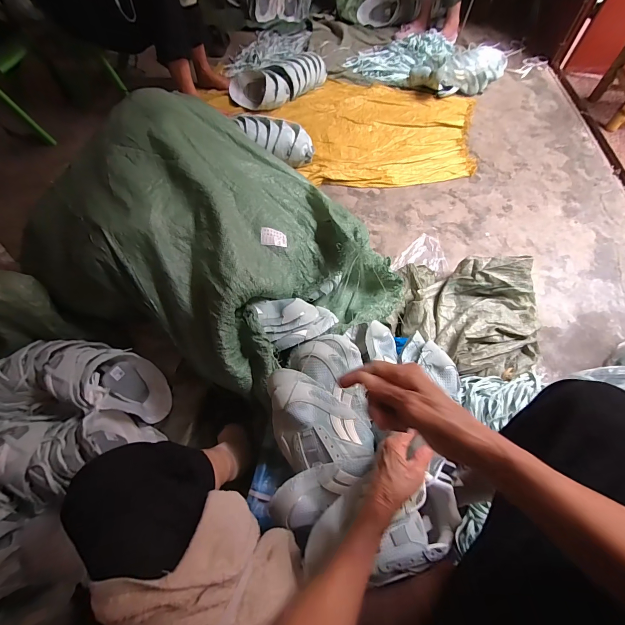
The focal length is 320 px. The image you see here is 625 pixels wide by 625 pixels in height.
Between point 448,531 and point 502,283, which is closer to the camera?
point 448,531

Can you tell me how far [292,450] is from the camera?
0.545 metres

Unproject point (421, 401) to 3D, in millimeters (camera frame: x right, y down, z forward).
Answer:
(102, 83, 295)

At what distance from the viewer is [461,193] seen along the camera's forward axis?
3.948ft

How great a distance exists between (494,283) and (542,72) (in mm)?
1477

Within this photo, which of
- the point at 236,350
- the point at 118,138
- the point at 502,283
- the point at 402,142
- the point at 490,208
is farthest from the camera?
the point at 402,142

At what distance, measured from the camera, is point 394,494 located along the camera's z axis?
0.382 meters

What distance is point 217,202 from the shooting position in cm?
65.8

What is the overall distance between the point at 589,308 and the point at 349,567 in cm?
103.7

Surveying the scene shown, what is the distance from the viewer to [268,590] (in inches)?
13.18

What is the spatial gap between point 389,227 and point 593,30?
2004mm

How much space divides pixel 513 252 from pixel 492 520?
35.69 inches

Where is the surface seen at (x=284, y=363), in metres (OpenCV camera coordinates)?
(-0.062, 0.113, 0.702)

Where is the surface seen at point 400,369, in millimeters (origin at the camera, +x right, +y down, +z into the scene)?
(89, 57, 320)

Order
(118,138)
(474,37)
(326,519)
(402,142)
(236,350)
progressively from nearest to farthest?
(326,519) → (236,350) → (118,138) → (402,142) → (474,37)

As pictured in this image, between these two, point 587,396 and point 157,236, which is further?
point 157,236

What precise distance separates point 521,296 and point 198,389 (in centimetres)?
91.2

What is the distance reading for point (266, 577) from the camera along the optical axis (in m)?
0.344

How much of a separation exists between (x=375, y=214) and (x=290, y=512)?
3.185 feet

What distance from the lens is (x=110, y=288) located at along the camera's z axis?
70.1cm

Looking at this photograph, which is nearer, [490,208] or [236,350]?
[236,350]

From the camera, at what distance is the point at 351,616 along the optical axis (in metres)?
0.319

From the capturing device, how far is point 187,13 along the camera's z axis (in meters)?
1.194
